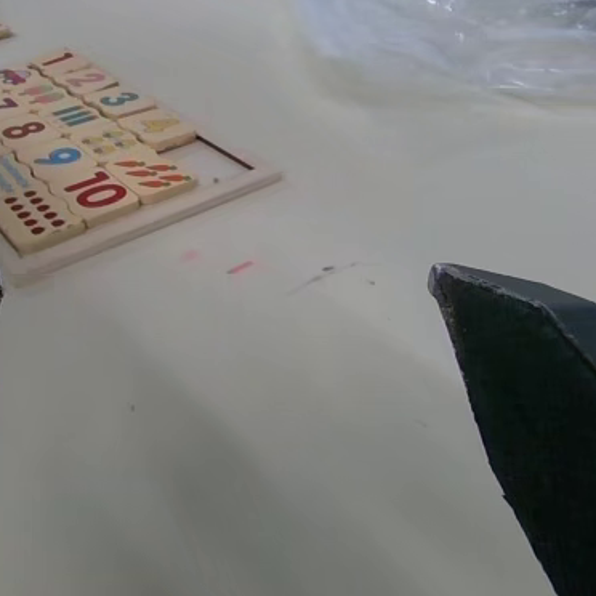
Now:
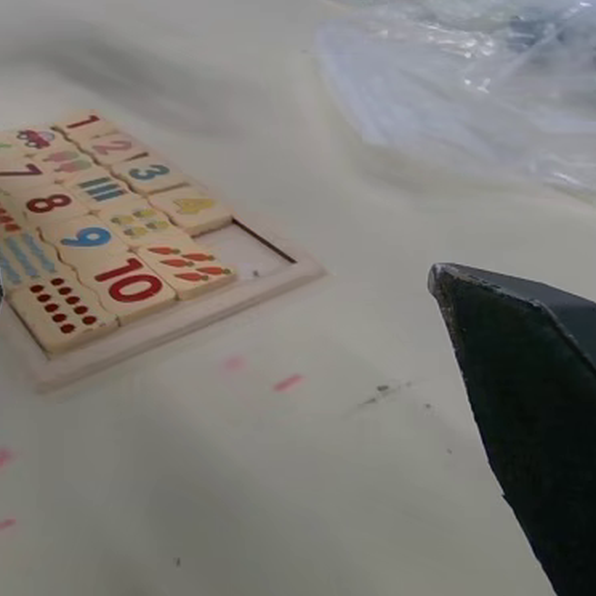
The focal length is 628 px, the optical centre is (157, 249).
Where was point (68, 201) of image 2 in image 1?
[42, 127]
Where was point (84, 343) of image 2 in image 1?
[53, 243]
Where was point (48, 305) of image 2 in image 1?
[21, 213]
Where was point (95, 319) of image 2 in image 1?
[63, 222]
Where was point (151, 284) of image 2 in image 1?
[116, 192]
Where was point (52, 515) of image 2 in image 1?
[22, 375]
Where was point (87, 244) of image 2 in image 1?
[58, 162]
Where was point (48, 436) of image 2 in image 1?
[20, 317]
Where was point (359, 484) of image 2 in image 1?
[296, 341]
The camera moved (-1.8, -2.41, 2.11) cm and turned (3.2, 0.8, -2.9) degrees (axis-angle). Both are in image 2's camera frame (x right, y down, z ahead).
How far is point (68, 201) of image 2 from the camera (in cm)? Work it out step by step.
In image 1: (42, 127)
Lens distortion: small
Corrected for the turn = (42, 127) rotated by (-3.2, -0.8, 2.9) degrees = (39, 157)
Disparity in y = 157 − 201 = -44 px
Pixels from centre = 157 − 249 = -92 px
Depth = (focal length × move down − pixels from centre × move ahead) ÷ disparity = (628 × (-2.41) − (-92) × 2.11) ÷ (-44) = (-1513.48 − (-194.12)) ÷ (-44) = -1319.36 ÷ (-44) = 30.0 cm
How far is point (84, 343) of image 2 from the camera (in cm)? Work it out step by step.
In image 1: (53, 243)
Lens distortion: small
Corrected for the turn = (53, 243) rotated by (-3.2, -0.8, 2.9) degrees = (43, 273)
Disparity in y = 273 − 343 = -70 px
Pixels from centre = 273 − 249 = 24 px
Depth = (focal length × move down − pixels from centre × move ahead) ÷ disparity = (628 × (-2.41) − 24 × 2.11) ÷ (-70) = (-1513.48 − 50.64) ÷ (-70) = -1564.12 ÷ (-70) = 22.3 cm
